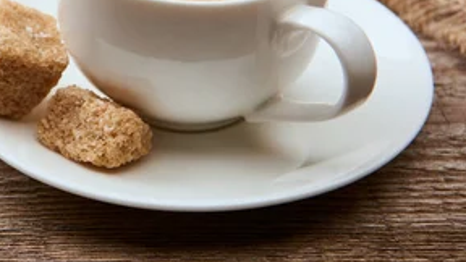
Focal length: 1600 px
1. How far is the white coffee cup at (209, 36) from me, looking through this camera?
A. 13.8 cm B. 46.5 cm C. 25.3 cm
B
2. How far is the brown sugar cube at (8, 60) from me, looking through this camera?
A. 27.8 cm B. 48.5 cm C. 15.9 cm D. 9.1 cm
B
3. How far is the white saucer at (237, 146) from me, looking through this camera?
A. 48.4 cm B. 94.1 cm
A
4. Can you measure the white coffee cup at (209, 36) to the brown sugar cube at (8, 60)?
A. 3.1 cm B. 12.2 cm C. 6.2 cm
C
